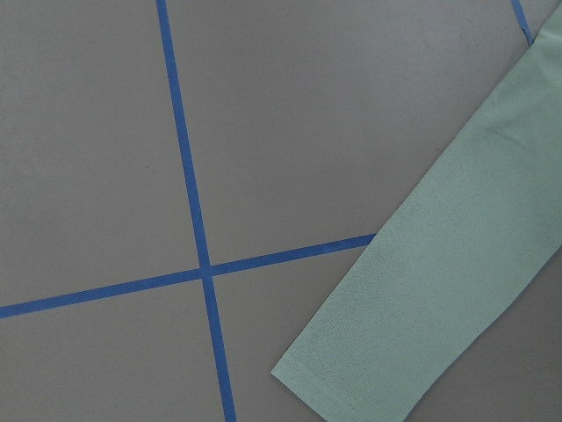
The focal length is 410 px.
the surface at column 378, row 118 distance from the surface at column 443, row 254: 15.5 cm
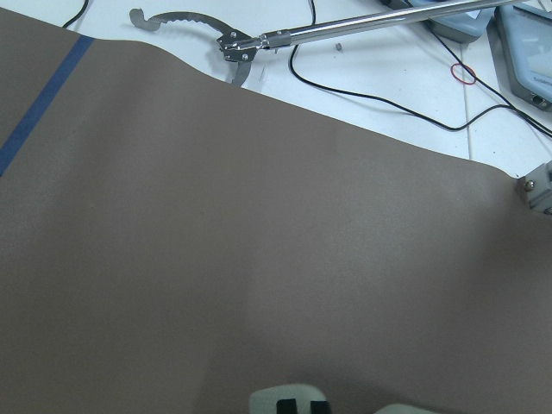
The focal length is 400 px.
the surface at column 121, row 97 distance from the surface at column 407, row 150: 22.1 cm
